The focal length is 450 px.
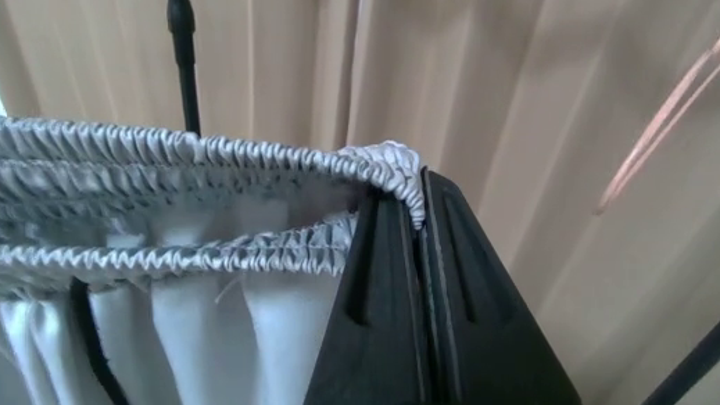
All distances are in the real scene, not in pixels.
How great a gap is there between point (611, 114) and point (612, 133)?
0.102ft

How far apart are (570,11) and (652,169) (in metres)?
0.27

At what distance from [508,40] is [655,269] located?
1.520 ft

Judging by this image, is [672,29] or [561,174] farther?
[561,174]

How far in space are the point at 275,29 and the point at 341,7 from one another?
0.13 meters

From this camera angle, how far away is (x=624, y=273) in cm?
77.1

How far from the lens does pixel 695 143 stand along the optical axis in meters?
0.61

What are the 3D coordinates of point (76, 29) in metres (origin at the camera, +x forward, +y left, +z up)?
(0.954, 0.586, 0.358)

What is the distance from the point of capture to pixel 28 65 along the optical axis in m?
1.10

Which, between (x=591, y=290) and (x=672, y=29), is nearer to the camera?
(x=672, y=29)

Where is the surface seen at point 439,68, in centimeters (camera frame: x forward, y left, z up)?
(68.7, -12.2, 20.4)

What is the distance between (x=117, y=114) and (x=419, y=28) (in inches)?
30.58

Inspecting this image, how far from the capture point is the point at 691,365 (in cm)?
42.9

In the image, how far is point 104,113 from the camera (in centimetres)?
109.0

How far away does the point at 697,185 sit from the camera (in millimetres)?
635

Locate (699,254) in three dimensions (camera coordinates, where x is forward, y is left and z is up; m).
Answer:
(0.690, -0.539, -0.083)

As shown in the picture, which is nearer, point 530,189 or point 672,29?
point 672,29

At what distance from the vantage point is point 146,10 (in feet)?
2.73

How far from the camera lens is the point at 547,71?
62.9 centimetres

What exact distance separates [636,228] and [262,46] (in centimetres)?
69.1

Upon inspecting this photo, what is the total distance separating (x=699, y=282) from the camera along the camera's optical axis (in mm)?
717
